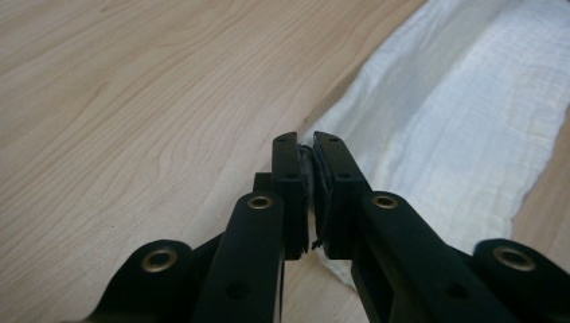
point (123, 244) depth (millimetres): 152
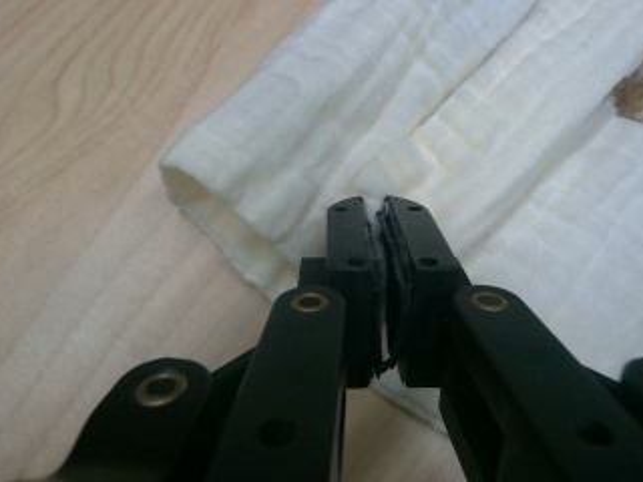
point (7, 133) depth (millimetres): 128
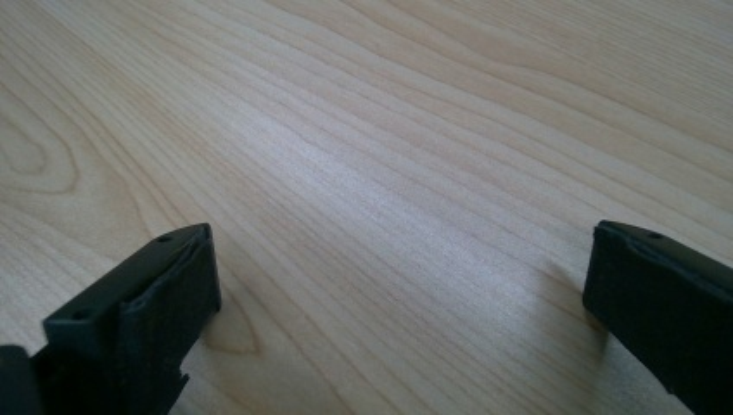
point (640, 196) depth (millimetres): 109
